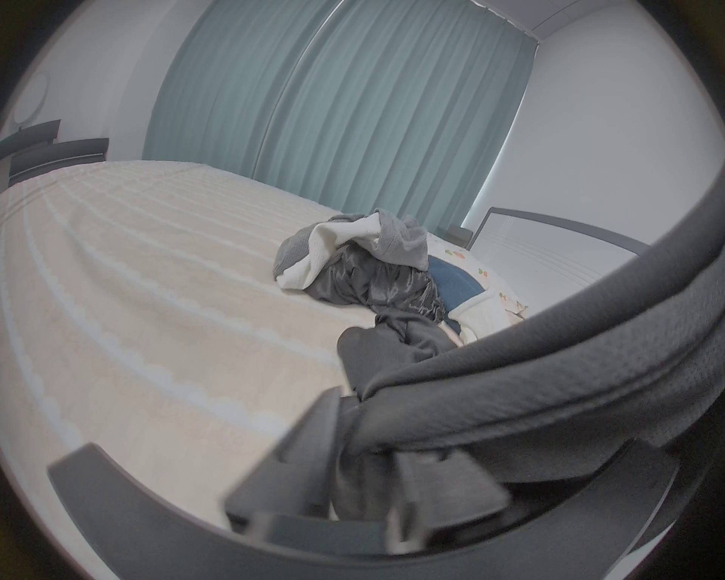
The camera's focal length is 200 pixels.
What is the distance between the camera and the spot at x=475, y=150?
A) 648 millimeters B) 1186 millimeters C) 2169 millimeters D) 3967 millimeters
Answer: B)
From where the camera stands, is the spot at x=508, y=292 or the spot at x=499, y=158 closer?
A) the spot at x=508, y=292 B) the spot at x=499, y=158
Answer: A)
For the log: distance between the spot at x=378, y=220 and the spot at x=499, y=158?
A) 2566 millimeters B) 4046 millimeters C) 1628 millimeters D) 1032 millimeters
Answer: C)
depth of the spot at x=521, y=300
A) 1395 millimeters B) 653 millimeters
Answer: B)
Distance, the spot at x=528, y=175 to the spot at x=508, y=292?
A) 175 millimeters B) 365 millimeters C) 84 millimeters D) 761 millimeters
Answer: D)
Let me know the depth of the spot at x=378, y=220.
A) 108 millimeters B) 263 millimeters C) 169 millimeters
Answer: B)
